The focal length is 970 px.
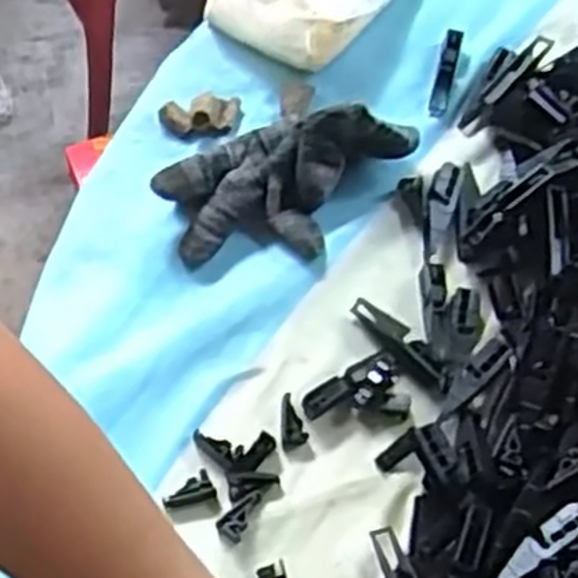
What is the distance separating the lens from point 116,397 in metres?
0.552

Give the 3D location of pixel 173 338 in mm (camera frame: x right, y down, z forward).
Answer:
(-70, 30, 577)

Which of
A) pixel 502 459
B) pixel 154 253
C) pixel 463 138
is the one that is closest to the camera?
pixel 502 459

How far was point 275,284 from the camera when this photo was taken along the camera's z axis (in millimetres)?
598

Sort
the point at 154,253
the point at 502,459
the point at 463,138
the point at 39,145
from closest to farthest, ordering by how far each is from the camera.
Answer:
the point at 502,459 < the point at 154,253 < the point at 463,138 < the point at 39,145

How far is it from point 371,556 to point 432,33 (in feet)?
1.222

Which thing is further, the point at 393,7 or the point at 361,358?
the point at 393,7

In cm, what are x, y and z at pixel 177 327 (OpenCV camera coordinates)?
(-6.8, 2.3, 58.1)

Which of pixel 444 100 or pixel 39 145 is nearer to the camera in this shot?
pixel 444 100

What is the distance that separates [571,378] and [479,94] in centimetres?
22.4

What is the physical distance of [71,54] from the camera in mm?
1812

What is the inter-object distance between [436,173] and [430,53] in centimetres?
10.4

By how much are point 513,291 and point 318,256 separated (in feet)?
0.395

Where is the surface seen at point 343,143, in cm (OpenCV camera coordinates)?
(3.3, -9.0, 61.0)

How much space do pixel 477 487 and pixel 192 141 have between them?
0.288 m

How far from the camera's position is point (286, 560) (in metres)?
0.518

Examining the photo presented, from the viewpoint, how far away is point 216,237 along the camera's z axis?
601 millimetres

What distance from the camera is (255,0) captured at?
0.653 meters

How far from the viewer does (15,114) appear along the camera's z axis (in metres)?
1.700

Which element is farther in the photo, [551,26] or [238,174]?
[551,26]

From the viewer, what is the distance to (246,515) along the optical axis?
524 millimetres

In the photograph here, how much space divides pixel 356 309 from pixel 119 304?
14.4 centimetres

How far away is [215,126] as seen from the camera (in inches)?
25.42
